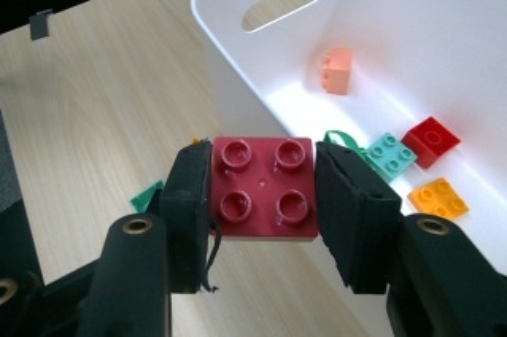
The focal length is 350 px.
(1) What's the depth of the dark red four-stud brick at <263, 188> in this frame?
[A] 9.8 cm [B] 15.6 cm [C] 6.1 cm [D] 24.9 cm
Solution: [A]
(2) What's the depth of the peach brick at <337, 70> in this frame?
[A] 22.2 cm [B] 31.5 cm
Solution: [B]
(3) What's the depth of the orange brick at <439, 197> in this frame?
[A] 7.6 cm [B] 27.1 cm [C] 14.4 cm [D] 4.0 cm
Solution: [B]
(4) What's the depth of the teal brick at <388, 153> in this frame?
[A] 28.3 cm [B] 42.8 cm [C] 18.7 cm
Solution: [A]
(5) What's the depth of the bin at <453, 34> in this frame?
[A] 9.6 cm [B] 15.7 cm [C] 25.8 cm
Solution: [C]
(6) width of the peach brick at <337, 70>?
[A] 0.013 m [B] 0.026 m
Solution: [B]
